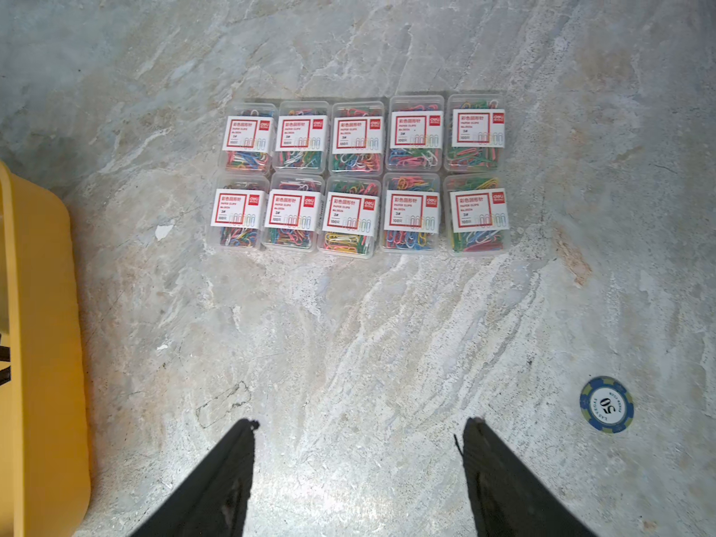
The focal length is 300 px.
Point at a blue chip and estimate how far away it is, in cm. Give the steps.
Position in the image: (606, 403)
Opposite edges: (585, 418), (627, 392)
Size in pixels = sqrt((627 - 585)^2 + (418 - 392)^2) = 49 px
True size: about 4.0 cm
Distance = focal length * true size / size in pixels = 300 * 4.0 / 49 = 24.5 cm
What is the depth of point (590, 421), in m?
0.252
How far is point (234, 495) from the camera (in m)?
0.085
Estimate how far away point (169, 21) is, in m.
0.369
